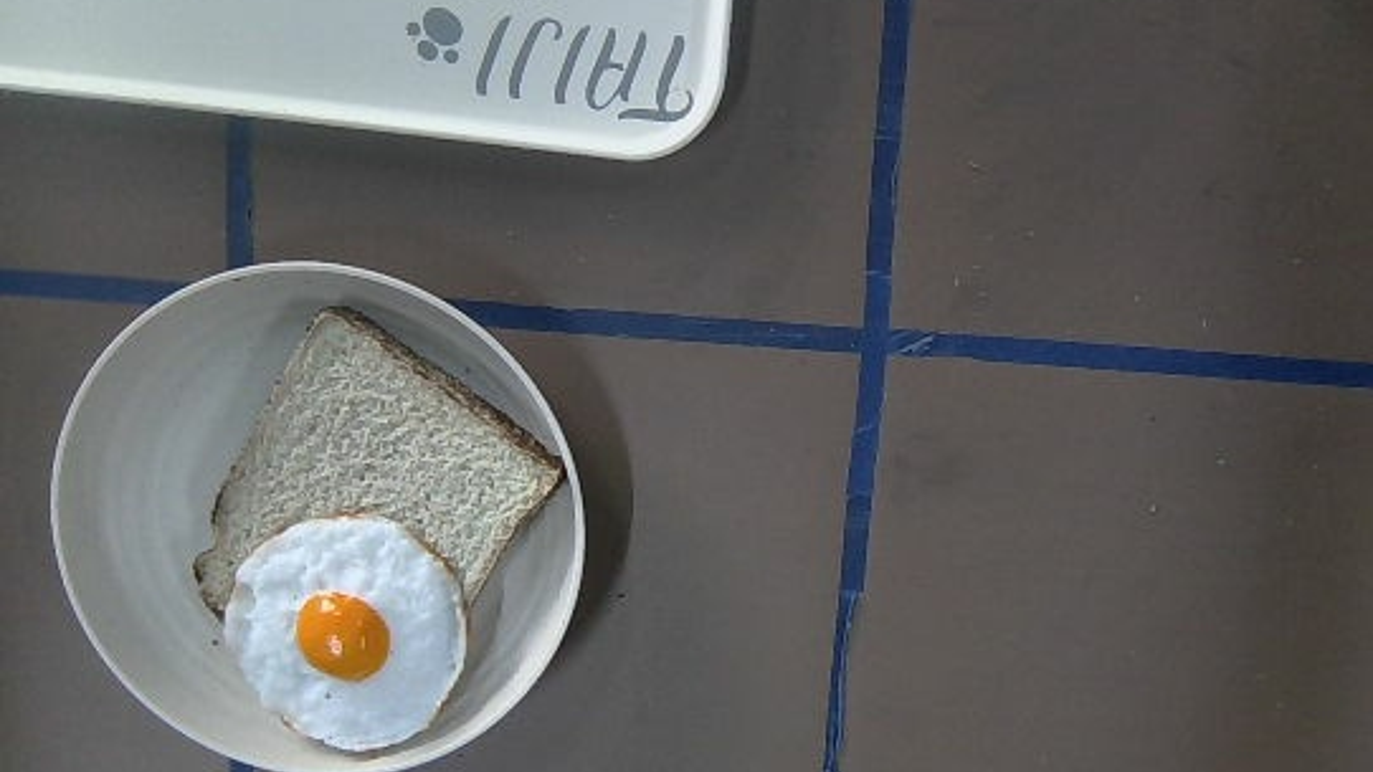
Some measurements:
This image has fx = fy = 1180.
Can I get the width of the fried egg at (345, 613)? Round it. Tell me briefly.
Something like 9cm.
